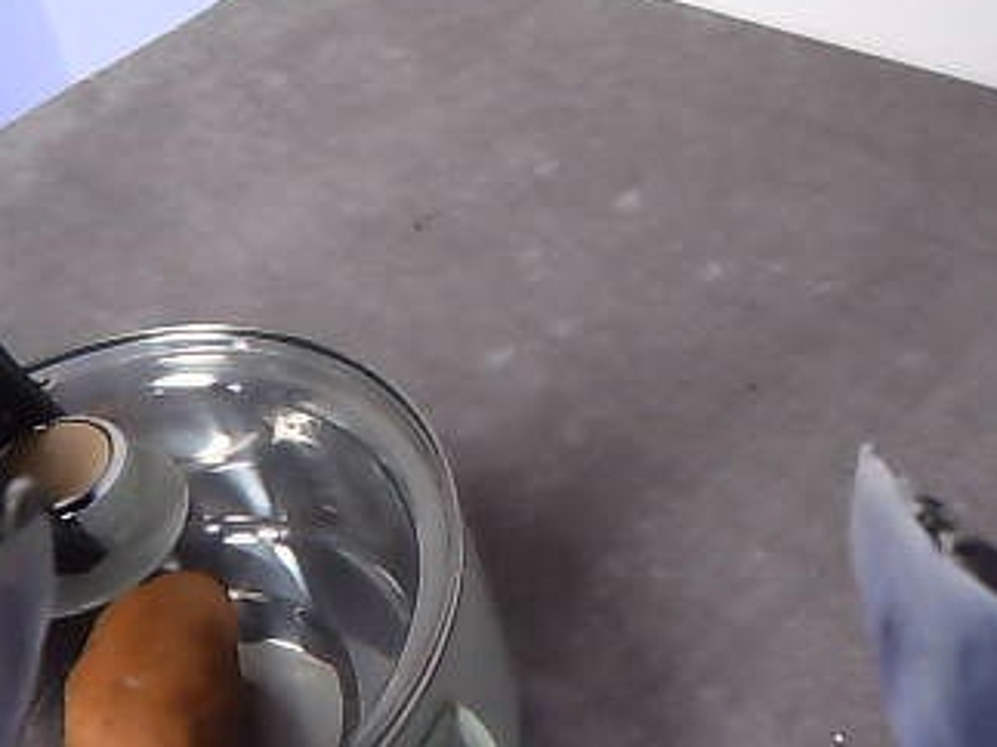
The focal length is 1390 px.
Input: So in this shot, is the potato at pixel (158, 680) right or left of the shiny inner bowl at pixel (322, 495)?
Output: Left.
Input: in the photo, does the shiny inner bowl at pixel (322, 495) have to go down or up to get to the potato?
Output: Down.
